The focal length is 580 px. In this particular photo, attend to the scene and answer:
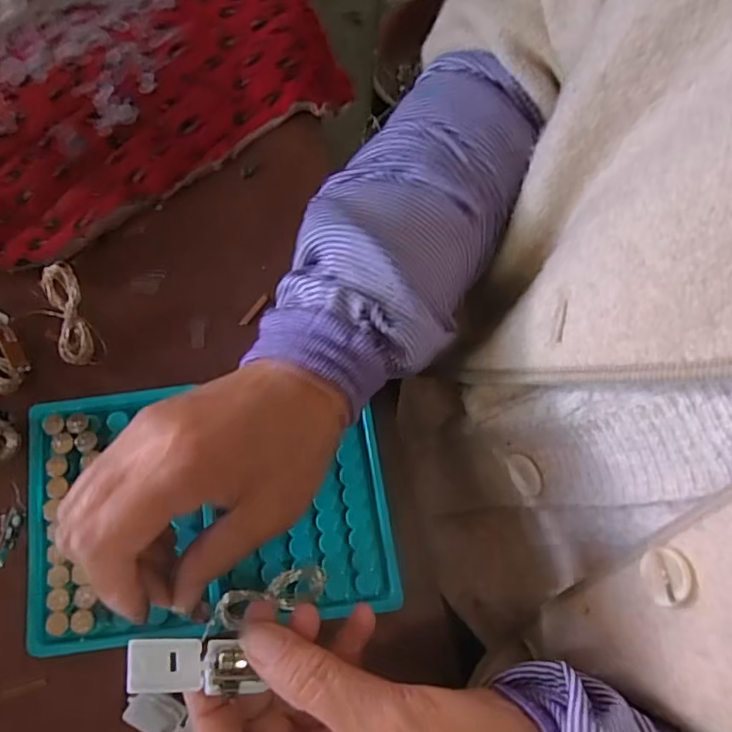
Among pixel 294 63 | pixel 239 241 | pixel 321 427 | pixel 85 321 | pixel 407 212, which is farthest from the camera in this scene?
pixel 294 63

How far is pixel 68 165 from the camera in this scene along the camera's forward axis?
37.9 centimetres

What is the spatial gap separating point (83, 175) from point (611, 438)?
13.39 inches

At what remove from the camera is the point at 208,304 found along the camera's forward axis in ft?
1.161

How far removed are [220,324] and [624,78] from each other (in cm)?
22.3

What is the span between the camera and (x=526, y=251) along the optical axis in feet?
1.070

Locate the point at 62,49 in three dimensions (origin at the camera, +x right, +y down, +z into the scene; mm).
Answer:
(-210, -211, 421)

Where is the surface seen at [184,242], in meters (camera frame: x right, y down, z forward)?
(-0.114, -0.073, 0.366)

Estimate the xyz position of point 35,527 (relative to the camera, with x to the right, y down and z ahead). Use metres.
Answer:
(-0.173, 0.085, 0.279)

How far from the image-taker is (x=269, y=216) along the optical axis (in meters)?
0.381

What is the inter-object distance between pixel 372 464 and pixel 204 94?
0.276 m

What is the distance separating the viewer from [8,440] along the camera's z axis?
29.3cm

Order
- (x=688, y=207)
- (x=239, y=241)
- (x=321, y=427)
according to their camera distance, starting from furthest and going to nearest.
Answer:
(x=239, y=241) > (x=321, y=427) > (x=688, y=207)

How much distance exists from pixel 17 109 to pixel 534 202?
0.339 meters

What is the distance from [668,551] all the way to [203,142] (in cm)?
34.9

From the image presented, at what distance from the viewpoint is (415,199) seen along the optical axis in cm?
28.9

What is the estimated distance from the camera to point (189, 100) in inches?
16.20

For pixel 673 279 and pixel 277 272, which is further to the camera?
pixel 277 272

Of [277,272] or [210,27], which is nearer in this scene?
[277,272]

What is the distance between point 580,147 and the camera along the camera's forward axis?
275 millimetres

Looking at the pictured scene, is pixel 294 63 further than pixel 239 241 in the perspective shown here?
Yes

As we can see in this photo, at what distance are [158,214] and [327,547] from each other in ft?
0.768

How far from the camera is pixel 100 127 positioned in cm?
39.7
